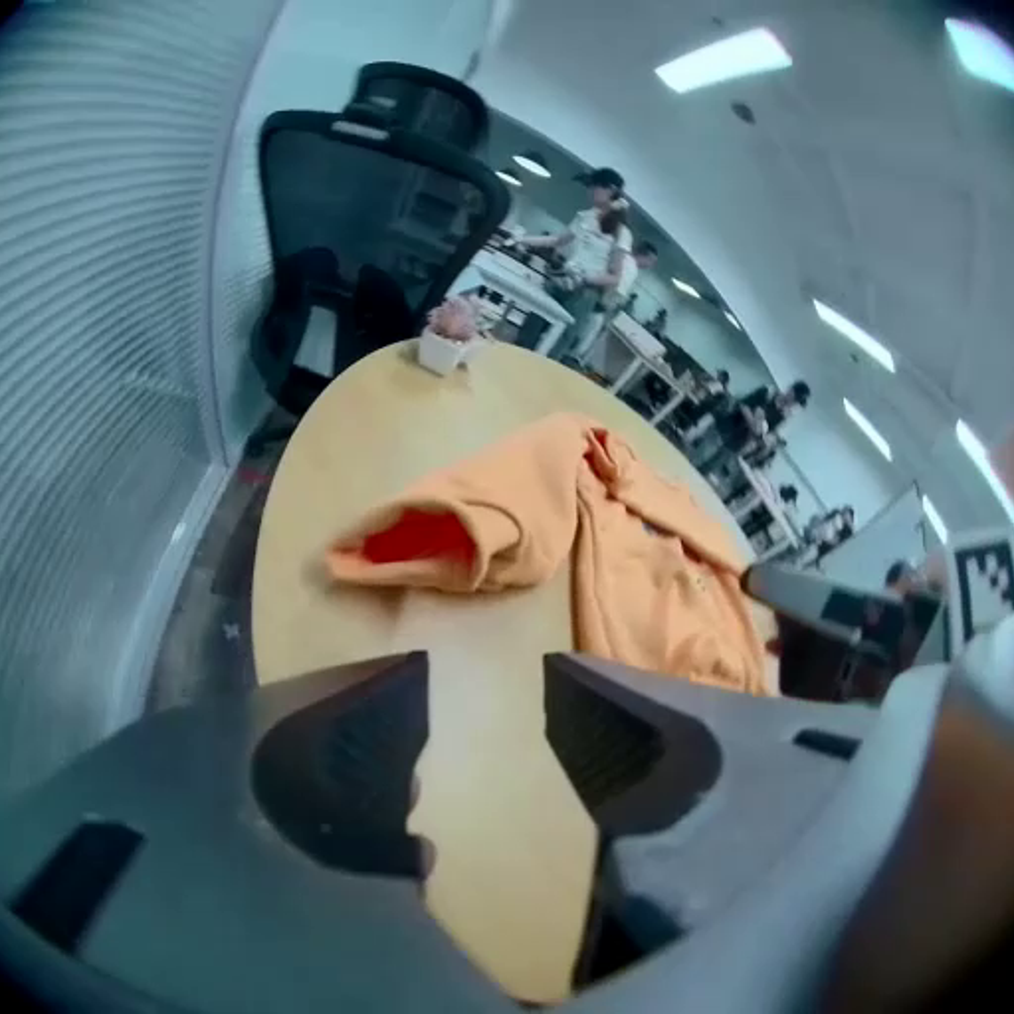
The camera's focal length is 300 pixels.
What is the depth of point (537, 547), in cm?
22.0
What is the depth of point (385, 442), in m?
0.242
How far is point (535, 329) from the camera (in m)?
1.592
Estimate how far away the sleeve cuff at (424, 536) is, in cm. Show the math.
Actual span ≈ 4.7 cm
Edge pixels: (420, 584), (427, 503)
Span in the image = √((427 − 420)² + (584 − 503)²) = 81 px
Depth = focal length × actual span / span in the image = 300 × 4.7 / 81 = 17.4 cm
